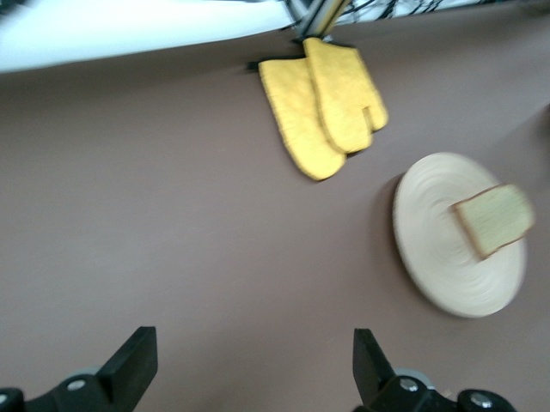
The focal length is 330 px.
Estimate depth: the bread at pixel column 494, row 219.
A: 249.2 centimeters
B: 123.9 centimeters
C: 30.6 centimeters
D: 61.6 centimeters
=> D
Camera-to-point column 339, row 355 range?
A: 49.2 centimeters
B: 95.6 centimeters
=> A
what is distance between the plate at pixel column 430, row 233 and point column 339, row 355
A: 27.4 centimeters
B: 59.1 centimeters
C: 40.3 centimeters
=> A
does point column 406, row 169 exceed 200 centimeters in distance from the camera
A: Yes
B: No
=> B
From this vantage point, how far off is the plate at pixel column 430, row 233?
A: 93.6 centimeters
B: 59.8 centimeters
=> B
